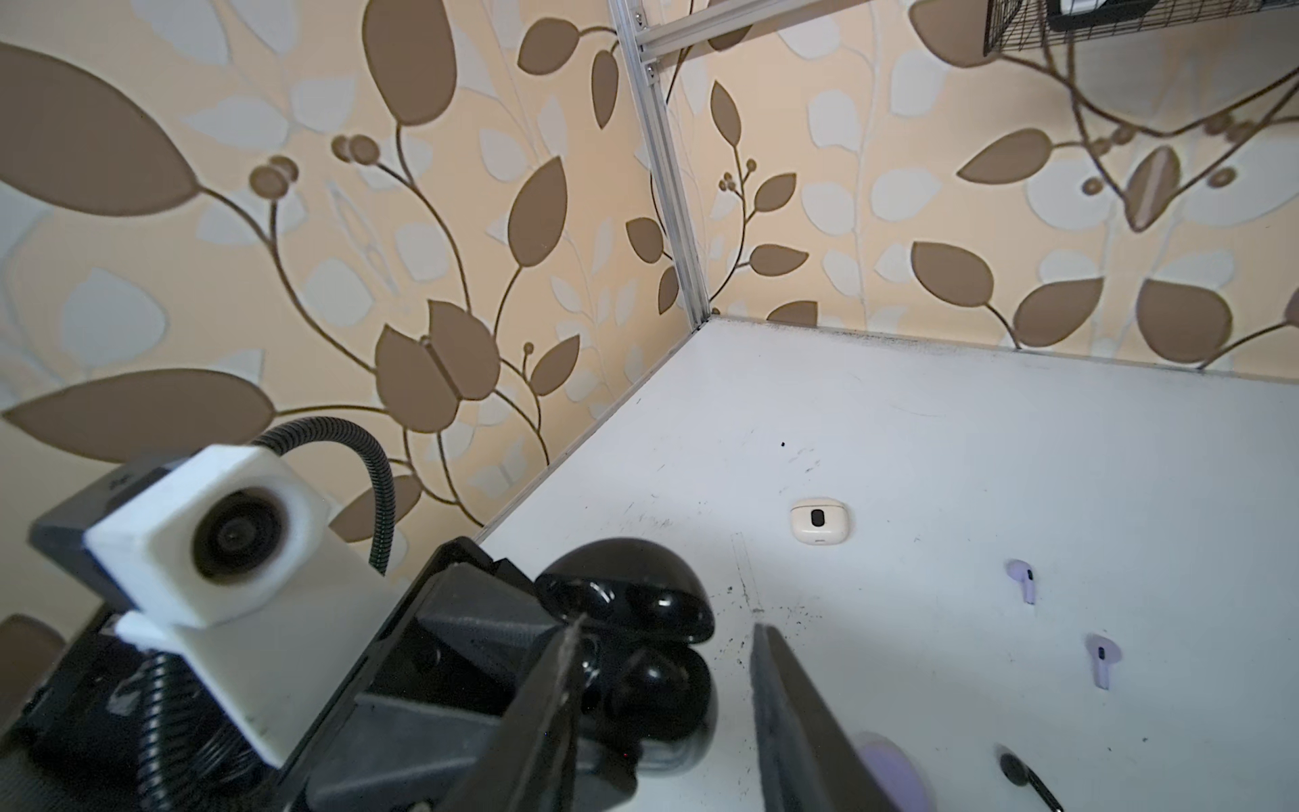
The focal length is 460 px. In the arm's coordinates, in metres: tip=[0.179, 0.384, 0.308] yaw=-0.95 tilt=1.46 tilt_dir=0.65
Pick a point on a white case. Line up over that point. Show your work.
White case: pixel (819, 522)
Going straight down, the gripper lands at: (682, 698)
Error right in the picture ≈ 0.081 m
Error up in the picture ≈ 0.249 m
Picture right, in the arm's axes = (cos(yaw), sin(yaw)) = (cos(-0.95), sin(-0.95)) = (0.582, -0.813)
Picture up, in the arm's axes = (-sin(yaw), cos(yaw)) = (0.813, 0.582)
Move = error right × picture right + error up × picture up = 0.081 × (0.582, -0.813) + 0.249 × (0.813, 0.582) = (0.250, 0.079) m
Goal = tip + move = (0.179, 0.384) + (0.250, 0.079) = (0.429, 0.463) m
Length of the move = √(0.250² + 0.079²) = 0.262 m
Lined up to begin with (within 0.02 m)? 0.262 ≥ 0.02, so no
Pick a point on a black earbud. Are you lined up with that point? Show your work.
Black earbud: pixel (1019, 773)
Going straight down, the gripper lands at: (682, 698)
Error right in the picture ≈ 0.147 m
Error up in the picture ≈ 0.062 m (measured parallel to the ground, though from here the point appears below the landing spot)
Picture right, in the arm's axes = (cos(yaw), sin(yaw)) = (cos(-0.95), sin(-0.95)) = (0.582, -0.813)
Picture up, in the arm's axes = (-sin(yaw), cos(yaw)) = (0.813, 0.582)
Move = error right × picture right + error up × picture up = 0.147 × (0.582, -0.813) + 0.062 × (0.813, 0.582) = (0.136, -0.083) m
Goal = tip + move = (0.179, 0.384) + (0.136, -0.083) = (0.315, 0.301) m
Length of the move = √(0.136² + (-0.083)²) = 0.159 m
Lined up (within 0.02 m)? 0.159 ≥ 0.02, so no
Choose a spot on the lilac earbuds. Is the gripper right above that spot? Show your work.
Lilac earbuds: pixel (1022, 577)
Going straight down, the gripper lands at: (682, 698)
Error right in the picture ≈ 0.219 m
Error up in the picture ≈ 0.176 m
Picture right, in the arm's axes = (cos(yaw), sin(yaw)) = (cos(-0.95), sin(-0.95)) = (0.582, -0.813)
Picture up, in the arm's axes = (-sin(yaw), cos(yaw)) = (0.813, 0.582)
Move = error right × picture right + error up × picture up = 0.219 × (0.582, -0.813) + 0.176 × (0.813, 0.582) = (0.271, -0.076) m
Goal = tip + move = (0.179, 0.384) + (0.271, -0.076) = (0.450, 0.308) m
Length of the move = √(0.271² + (-0.076)²) = 0.281 m
Lined up (within 0.02 m)? 0.281 ≥ 0.02, so no
